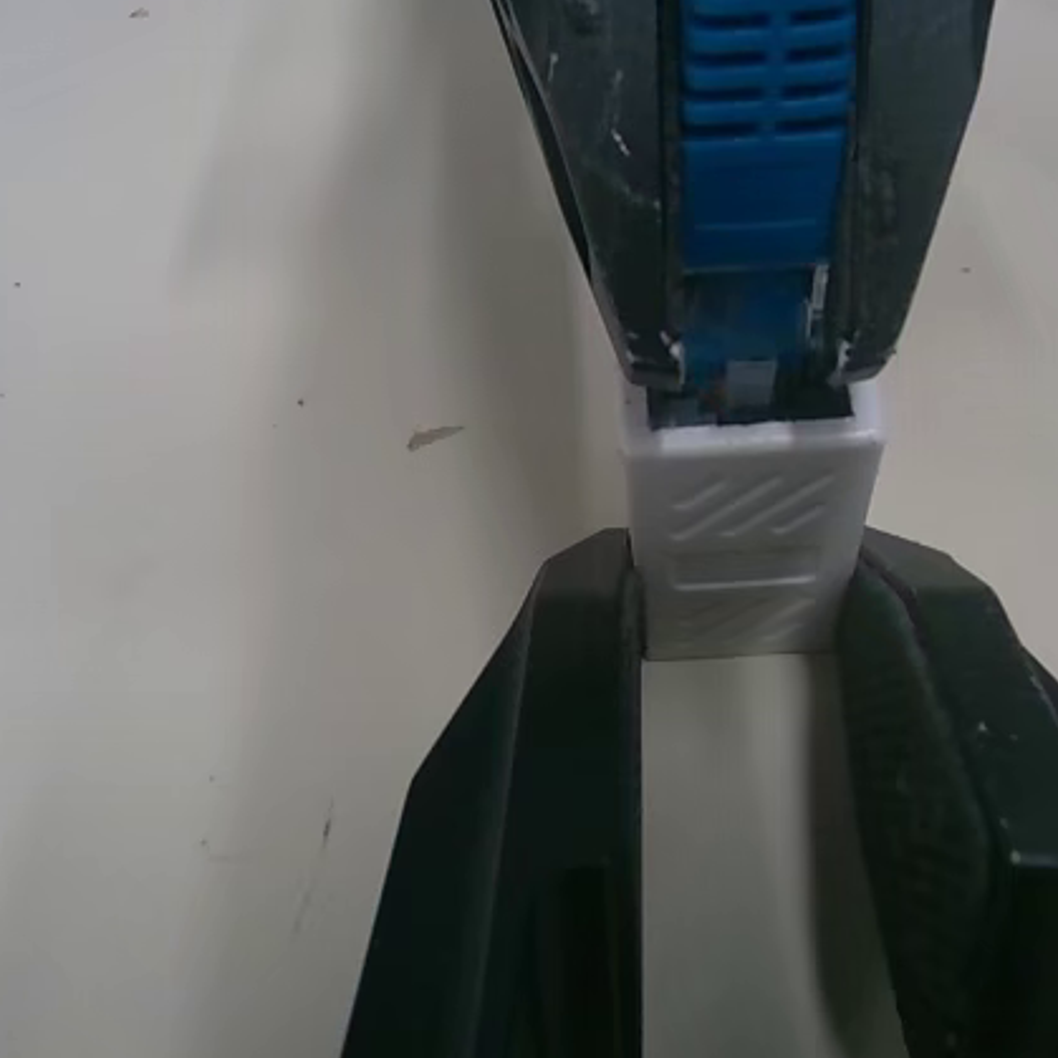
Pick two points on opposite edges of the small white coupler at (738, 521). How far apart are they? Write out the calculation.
Physical span: about 1.9 cm
Endpoints: (629, 525), (864, 518)
Span in pixels = sqrt((864 - 629)^2 + (525 - 518)^2) = 235 px
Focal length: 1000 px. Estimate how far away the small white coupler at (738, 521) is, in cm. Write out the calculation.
Depth = focal length * physical span / span in pixels = 1000 * 1.9 / 235 = 8.1 cm
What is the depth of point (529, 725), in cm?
6.7
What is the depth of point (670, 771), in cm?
9.4
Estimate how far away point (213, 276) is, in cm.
14.2
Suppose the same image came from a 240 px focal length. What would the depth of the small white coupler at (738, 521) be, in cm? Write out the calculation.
Depth = focal length * physical span / span in pixels = 240 * 1.9 / 235 = 1.9 cm
